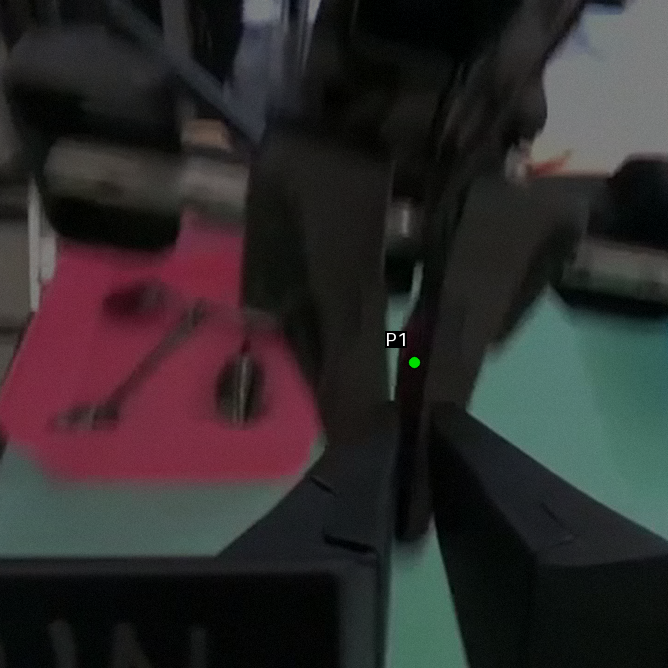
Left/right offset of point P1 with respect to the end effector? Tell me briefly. Roughly 0.001 m to the left for point P1.
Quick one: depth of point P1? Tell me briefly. Looks like 0.123 m.
